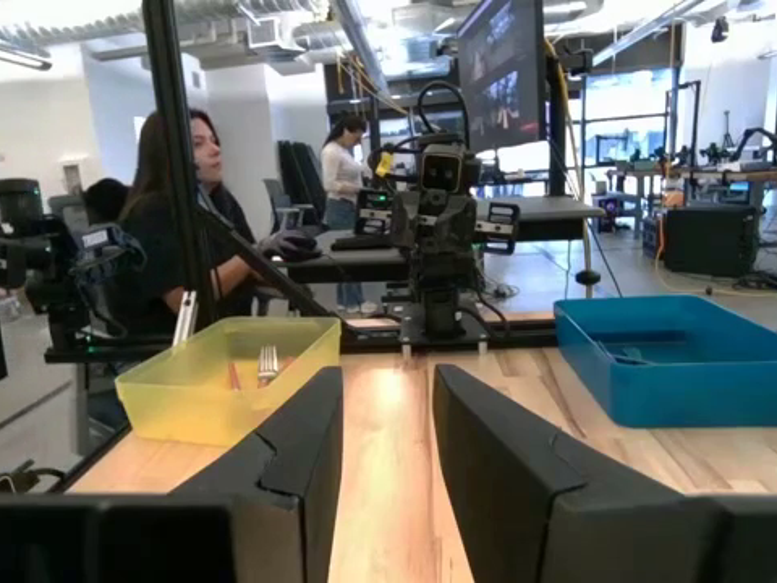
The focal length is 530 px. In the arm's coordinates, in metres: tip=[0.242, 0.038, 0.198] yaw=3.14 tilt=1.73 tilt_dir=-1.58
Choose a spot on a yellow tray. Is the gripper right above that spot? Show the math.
Yellow tray: pixel (219, 397)
Where the gripper would land: below the image
Offset right in the image ≈ -0.144 m
Offset up in the image ≈ 0.390 m
Image right, in the arm's axes = (cos(yaw), sin(yaw)) = (cos(3.14), sin(3.14)) = (-1.000, 0.002)
Image up, in the arm's axes = (-sin(yaw), cos(yaw)) = (-0.002, -1.000)
Move = offset right · image right + offset up · image up = -0.144 · (-1.000, 0.002) + 0.390 · (-0.002, -1.000) = (0.143, -0.390) m
Goal = tip + move = (0.242, 0.038) + (0.143, -0.390) = (0.385, -0.352) m
Length of the move = √(0.143² + (-0.390)²) = 0.415 m
Lined up (within 0.02 m)? 0.415 ≥ 0.02, so no
